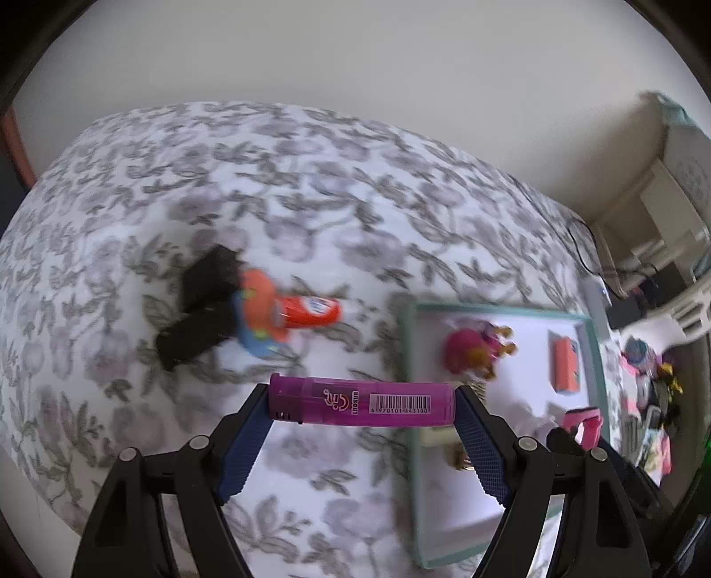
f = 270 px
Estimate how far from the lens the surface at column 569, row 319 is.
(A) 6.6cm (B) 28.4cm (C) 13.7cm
B
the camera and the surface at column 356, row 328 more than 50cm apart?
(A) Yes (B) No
B
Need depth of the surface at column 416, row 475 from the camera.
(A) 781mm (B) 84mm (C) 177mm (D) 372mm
C
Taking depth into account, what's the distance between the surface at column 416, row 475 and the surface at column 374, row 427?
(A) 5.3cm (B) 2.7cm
A
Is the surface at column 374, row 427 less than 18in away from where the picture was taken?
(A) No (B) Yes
B
